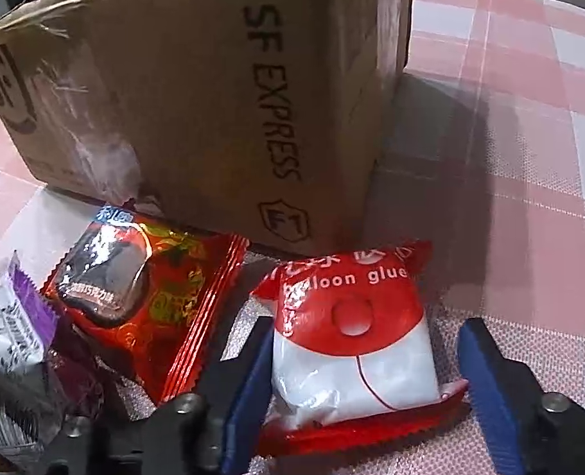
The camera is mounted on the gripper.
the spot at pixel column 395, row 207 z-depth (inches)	7
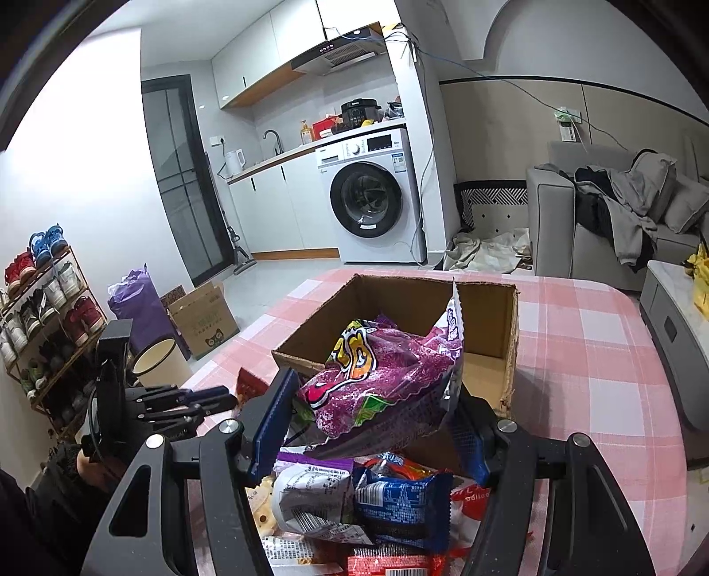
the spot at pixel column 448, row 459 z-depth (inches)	8
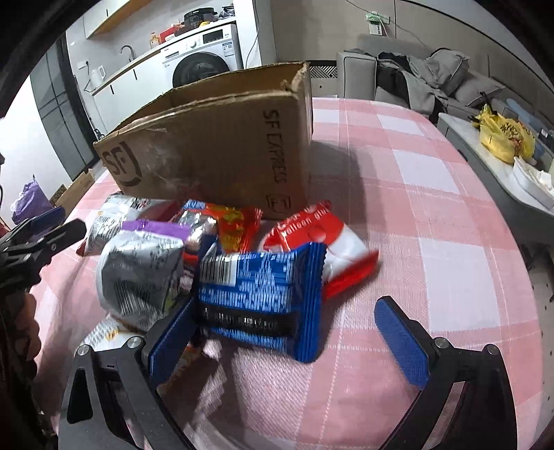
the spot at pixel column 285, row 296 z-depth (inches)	4
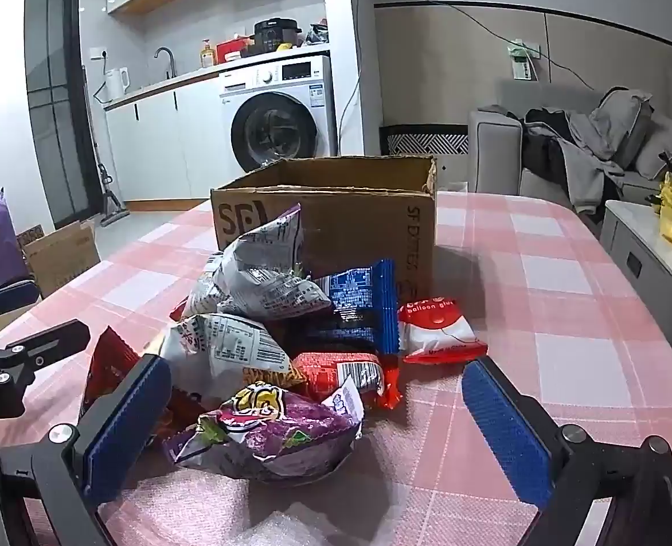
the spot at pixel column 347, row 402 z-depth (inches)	8
